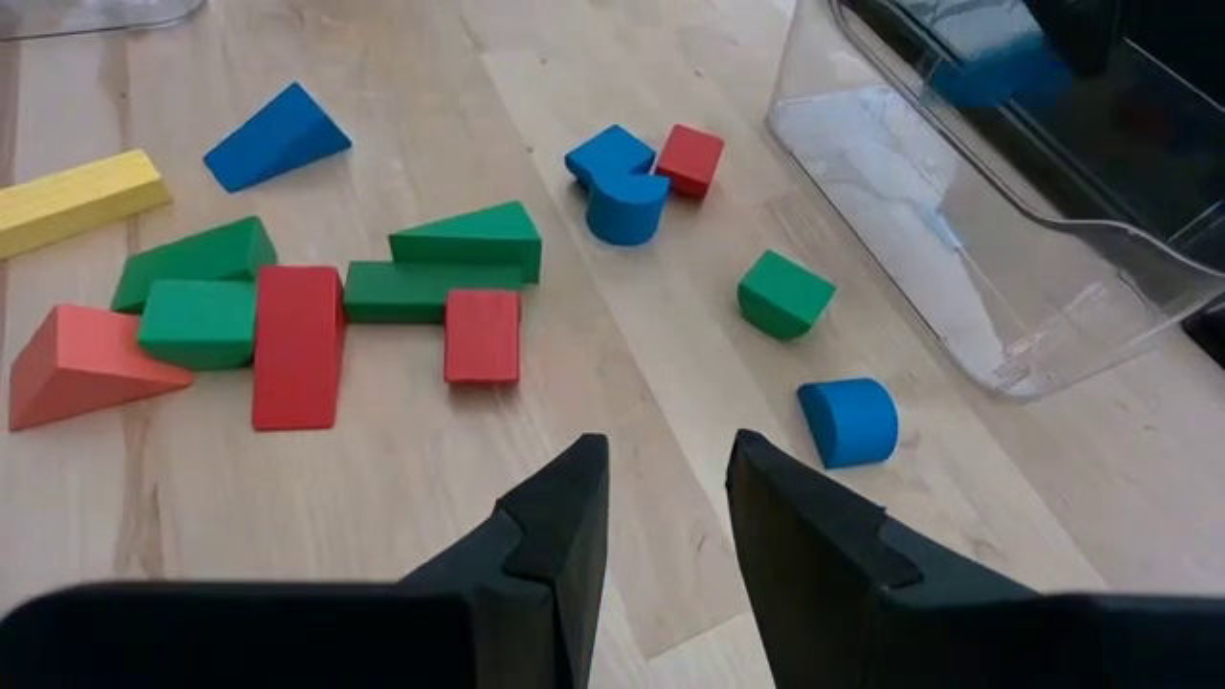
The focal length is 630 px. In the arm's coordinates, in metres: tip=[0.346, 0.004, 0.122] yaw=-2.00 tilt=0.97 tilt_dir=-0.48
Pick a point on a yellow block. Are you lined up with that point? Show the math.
Yellow block: pixel (90, 194)
Where the gripper would land if it went straight down: (619, 615)
Offset right in the image ≈ -0.233 m
Offset up in the image ≈ 0.160 m
Image right, in the arm's axes = (cos(yaw), sin(yaw)) = (cos(-2.00), sin(-2.00)) = (-0.416, -0.909)
Image up, in the arm's axes = (-sin(yaw), cos(yaw)) = (0.909, -0.416)
Move = offset right · image right + offset up · image up = -0.233 · (-0.416, -0.909) + 0.160 · (0.909, -0.416) = (0.242, 0.145) m
Target = tip + move = (0.346, 0.004) + (0.242, 0.145) = (0.588, 0.149) m
Length of the move = √(0.242² + 0.145²) = 0.282 m
Lined up (within 0.02 m)? 0.282 ≥ 0.02, so no
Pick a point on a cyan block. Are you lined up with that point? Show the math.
Cyan block: pixel (291, 134)
Where the gripper would land if it went straight down: (619, 615)
Offset right in the image ≈ -0.163 m
Offset up in the image ≈ 0.210 m
Image right, in the arm's axes = (cos(yaw), sin(yaw)) = (cos(-2.00), sin(-2.00)) = (-0.416, -0.909)
Image up, in the arm's axes = (-sin(yaw), cos(yaw)) = (0.909, -0.416)
Move = offset right · image right + offset up · image up = -0.163 · (-0.416, -0.909) + 0.210 · (0.909, -0.416) = (0.259, 0.061) m
Target = tip + move = (0.346, 0.004) + (0.259, 0.061) = (0.605, 0.065) m
Length of the move = √(0.259² + 0.061²) = 0.266 m
Lined up (within 0.02 m)? 0.266 ≥ 0.02, so no
